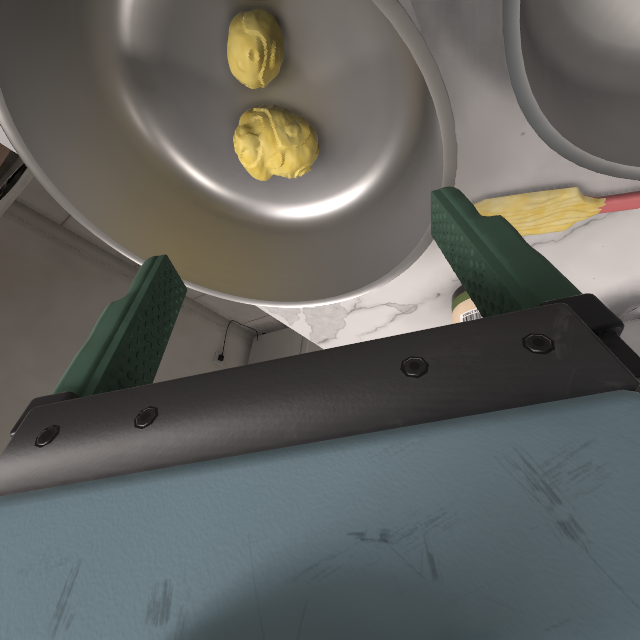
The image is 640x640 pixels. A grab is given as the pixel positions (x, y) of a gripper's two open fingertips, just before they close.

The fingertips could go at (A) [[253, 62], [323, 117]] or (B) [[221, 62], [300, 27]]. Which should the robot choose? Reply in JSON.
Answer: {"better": "B", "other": "finger_hits_object"}

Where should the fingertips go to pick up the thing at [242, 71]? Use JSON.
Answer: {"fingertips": [[213, 12], [297, 72]]}

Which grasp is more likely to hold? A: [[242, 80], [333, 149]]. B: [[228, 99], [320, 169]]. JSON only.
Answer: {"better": "B", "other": "slips"}

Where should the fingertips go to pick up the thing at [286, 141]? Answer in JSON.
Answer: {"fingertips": [[230, 104], [319, 166]]}

